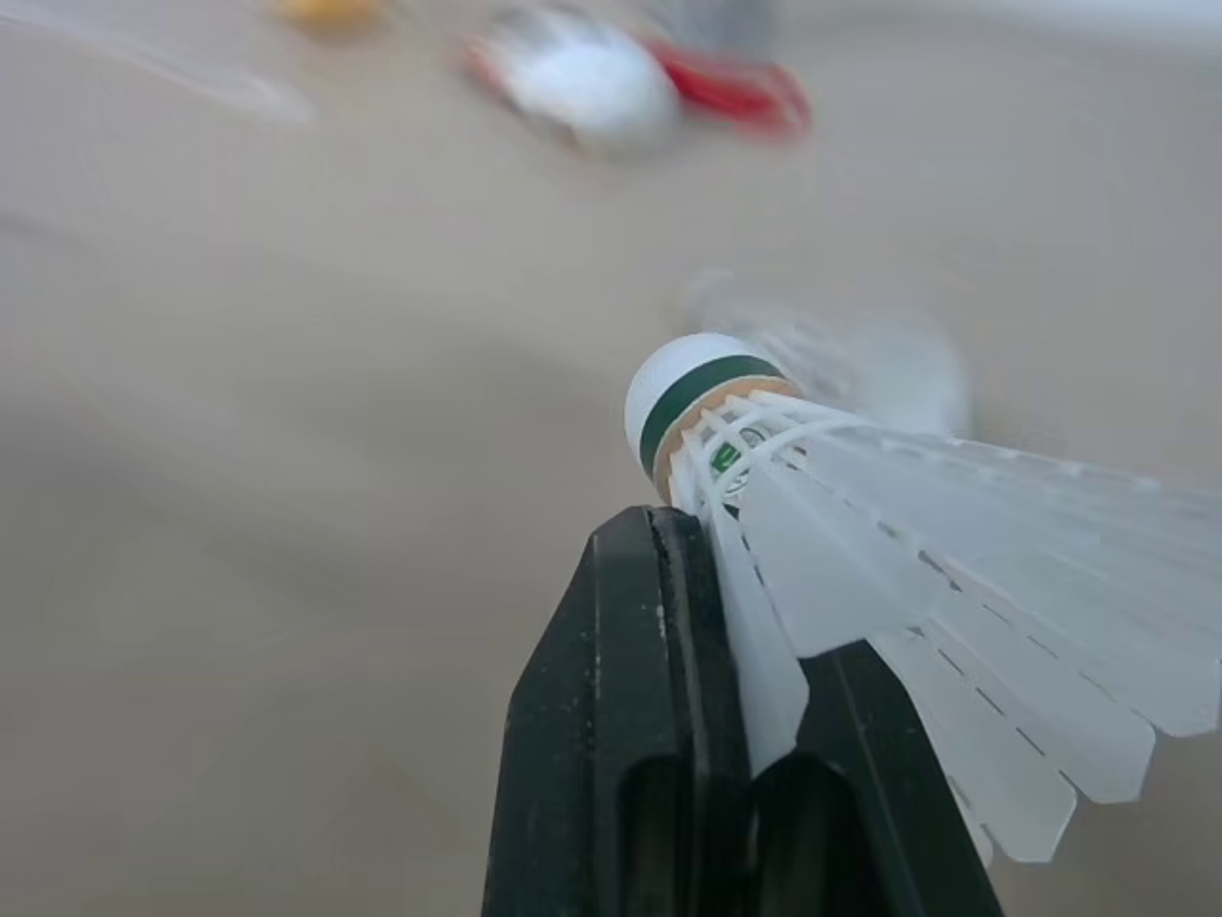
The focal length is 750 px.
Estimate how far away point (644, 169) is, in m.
0.311
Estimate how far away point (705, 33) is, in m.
0.375
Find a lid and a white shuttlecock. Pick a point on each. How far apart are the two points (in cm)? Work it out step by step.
Lid: at (694, 363), depth: about 11.0 cm
White shuttlecock: at (583, 81), depth: about 31.9 cm
Gap across the image: about 14.9 cm
Depth gap = 31.9 - 11.0 = 20.9 cm
Distance = sqrt(gap across the image^2 + depth gap^2) = sqrt(14.9^2 + 20.9^2) = 25.7 cm
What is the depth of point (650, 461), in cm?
10.9
